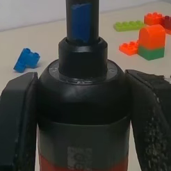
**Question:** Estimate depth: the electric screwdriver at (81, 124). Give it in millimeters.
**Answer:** 85 mm

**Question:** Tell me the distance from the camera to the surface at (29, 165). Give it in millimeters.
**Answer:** 73 mm

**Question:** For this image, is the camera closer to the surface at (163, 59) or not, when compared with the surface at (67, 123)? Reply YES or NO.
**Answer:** NO

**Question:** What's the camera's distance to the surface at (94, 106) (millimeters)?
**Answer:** 85 mm

